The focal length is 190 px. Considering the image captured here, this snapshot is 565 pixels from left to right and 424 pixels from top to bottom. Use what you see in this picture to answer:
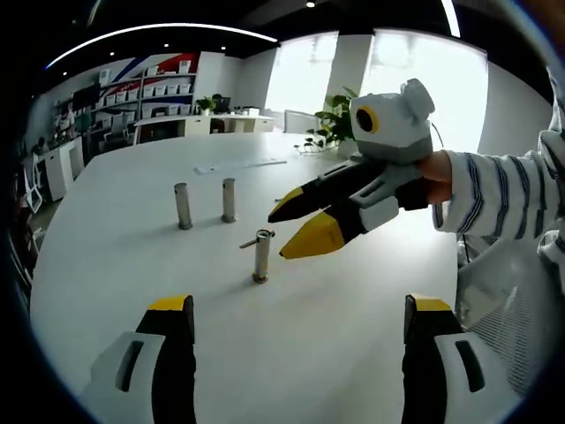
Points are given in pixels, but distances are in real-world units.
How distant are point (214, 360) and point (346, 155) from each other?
915mm

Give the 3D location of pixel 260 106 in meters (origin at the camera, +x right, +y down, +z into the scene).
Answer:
(-0.848, -2.648, 3.935)

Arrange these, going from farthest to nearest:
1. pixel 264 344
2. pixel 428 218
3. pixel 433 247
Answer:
pixel 428 218 > pixel 433 247 > pixel 264 344

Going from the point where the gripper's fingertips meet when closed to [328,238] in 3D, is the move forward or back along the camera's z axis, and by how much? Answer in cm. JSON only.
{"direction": "forward", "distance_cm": 2.3}

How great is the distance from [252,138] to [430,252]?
92.9cm

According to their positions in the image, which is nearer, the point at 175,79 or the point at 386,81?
the point at 386,81

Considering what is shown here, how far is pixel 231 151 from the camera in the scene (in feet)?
2.046

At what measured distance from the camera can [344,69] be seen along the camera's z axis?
2.170 m

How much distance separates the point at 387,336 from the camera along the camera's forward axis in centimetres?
15.3

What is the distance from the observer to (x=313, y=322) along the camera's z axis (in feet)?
0.539

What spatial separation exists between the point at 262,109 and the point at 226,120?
36.90 inches

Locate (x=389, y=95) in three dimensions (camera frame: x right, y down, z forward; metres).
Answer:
(0.082, -0.104, 0.123)

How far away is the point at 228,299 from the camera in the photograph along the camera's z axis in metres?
0.168

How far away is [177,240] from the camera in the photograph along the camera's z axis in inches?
8.54

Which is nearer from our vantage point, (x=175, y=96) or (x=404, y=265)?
(x=404, y=265)

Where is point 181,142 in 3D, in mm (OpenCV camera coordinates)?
(-517, -329, 683)

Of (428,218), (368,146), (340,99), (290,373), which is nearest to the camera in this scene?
(290,373)

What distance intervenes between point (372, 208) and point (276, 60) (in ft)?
15.515

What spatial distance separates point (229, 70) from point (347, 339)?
19.863ft

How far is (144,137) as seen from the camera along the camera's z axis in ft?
10.736

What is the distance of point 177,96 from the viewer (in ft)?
11.255

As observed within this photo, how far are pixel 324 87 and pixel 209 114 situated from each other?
83.04 inches

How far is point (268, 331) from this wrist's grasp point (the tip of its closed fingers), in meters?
0.066

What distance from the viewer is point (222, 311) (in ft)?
0.506

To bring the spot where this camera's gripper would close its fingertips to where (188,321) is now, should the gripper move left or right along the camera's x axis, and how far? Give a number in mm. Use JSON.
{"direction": "left", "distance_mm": 63}

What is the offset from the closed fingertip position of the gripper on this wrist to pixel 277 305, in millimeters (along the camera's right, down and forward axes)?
(-22, 34, 60)
